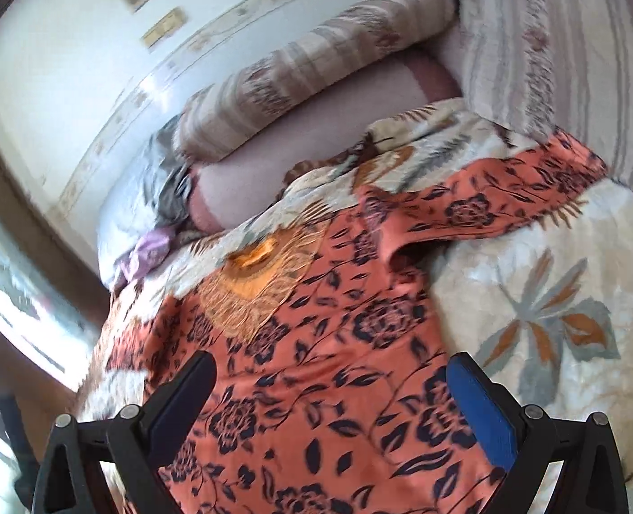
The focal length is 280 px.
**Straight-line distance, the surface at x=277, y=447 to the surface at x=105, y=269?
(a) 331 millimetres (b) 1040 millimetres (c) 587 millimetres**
b

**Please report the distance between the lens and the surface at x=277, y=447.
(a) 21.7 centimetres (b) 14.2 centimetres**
a

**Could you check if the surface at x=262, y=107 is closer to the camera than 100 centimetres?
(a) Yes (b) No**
a

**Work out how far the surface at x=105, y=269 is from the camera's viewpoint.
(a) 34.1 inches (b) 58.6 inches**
a

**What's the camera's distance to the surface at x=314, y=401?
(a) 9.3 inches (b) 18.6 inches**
a

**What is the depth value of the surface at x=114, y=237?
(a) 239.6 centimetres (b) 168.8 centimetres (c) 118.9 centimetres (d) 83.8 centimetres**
d

